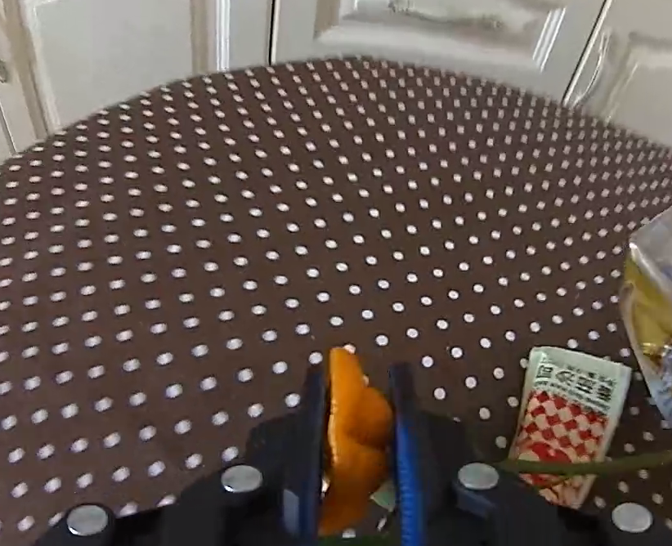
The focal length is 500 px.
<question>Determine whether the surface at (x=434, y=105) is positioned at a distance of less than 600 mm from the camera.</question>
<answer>yep</answer>
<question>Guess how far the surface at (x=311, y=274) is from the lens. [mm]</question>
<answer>About 186 mm from the camera.</answer>
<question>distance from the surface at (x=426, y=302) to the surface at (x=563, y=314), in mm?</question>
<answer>Around 57 mm.</answer>
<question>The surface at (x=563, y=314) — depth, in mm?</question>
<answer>186 mm or so.</answer>
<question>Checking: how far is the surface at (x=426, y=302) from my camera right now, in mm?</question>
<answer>Maybe 183 mm.</answer>
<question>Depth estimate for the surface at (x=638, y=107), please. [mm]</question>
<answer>About 620 mm from the camera.</answer>
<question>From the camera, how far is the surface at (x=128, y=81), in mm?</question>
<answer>That's 571 mm.</answer>
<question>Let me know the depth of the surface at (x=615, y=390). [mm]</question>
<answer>Its depth is about 151 mm.</answer>
